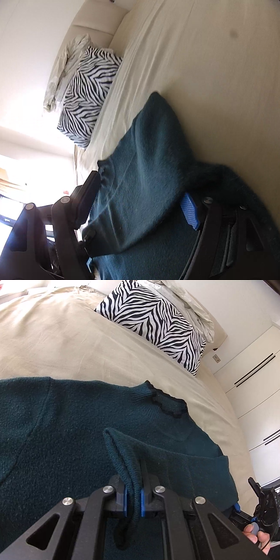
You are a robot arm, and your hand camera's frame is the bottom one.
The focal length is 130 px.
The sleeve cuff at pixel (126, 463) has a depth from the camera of 9 centimetres.
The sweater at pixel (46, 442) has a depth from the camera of 10 centimetres.
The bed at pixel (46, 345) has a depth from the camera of 15 centimetres.
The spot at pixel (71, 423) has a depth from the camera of 12 centimetres.
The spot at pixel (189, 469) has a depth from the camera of 19 centimetres.
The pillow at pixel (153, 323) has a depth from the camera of 47 centimetres.
